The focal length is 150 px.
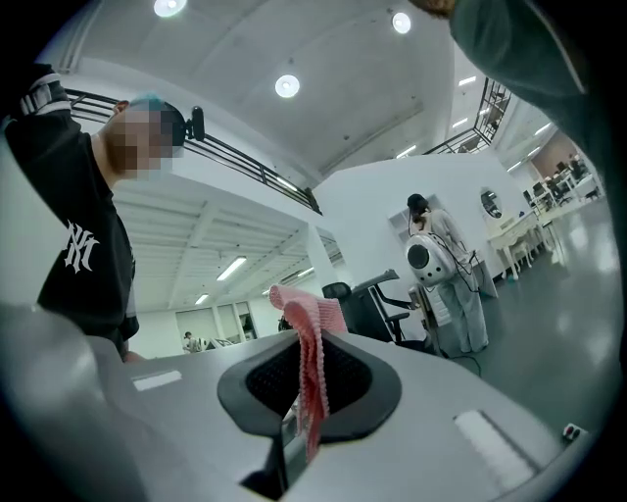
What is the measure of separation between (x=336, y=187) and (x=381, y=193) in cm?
110.5

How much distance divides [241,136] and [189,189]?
3071 millimetres

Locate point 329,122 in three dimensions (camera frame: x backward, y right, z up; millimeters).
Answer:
(-3806, 528, 4289)

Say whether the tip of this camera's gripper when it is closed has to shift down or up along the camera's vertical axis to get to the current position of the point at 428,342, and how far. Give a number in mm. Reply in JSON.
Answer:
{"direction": "down", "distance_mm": 933}

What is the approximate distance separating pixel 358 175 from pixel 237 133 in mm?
3203

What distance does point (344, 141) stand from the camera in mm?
4635

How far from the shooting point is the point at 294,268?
5243 mm

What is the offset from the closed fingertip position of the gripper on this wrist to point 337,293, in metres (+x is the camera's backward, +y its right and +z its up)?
(-1.396, 0.260, -0.351)

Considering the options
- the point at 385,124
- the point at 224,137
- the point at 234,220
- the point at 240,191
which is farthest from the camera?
the point at 385,124

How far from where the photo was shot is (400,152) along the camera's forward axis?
5.355 m

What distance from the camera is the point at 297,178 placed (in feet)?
16.578

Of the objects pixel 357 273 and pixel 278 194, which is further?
pixel 357 273

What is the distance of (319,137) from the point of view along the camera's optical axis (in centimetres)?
423.5

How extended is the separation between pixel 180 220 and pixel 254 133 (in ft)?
10.078

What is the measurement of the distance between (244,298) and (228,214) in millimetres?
4226

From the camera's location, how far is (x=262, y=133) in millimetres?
3363

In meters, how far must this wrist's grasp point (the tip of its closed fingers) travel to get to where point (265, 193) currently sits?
2.161

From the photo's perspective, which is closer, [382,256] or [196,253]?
[196,253]

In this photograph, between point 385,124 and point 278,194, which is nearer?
point 278,194

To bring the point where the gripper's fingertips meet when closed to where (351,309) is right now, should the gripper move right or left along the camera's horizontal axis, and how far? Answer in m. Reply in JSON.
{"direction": "right", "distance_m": 0.400}

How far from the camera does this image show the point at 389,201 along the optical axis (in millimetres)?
2734

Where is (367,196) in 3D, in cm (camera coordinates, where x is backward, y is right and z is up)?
(-298.2, 118.7, 127.1)

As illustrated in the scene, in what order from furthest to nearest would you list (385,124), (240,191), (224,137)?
1. (385,124)
2. (224,137)
3. (240,191)

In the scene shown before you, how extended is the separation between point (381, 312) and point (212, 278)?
13.046ft

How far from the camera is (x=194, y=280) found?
312.2 cm

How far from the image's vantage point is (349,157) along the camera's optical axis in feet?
16.860

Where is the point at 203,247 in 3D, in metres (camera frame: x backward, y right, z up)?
(-2.306, -1.983, 0.134)
